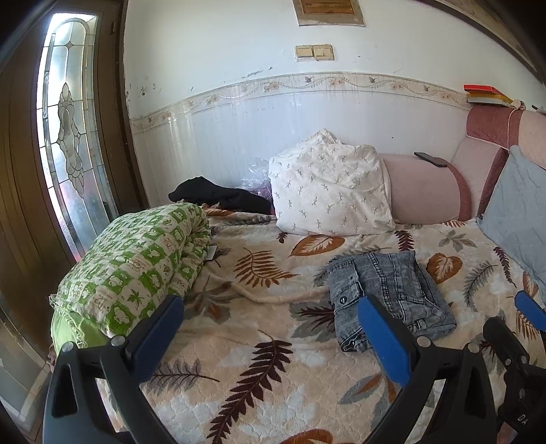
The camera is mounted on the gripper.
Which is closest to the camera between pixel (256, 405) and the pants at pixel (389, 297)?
pixel (256, 405)

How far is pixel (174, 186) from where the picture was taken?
109.5 cm

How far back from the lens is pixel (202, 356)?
28.5 cm

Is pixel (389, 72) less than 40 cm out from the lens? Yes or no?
no

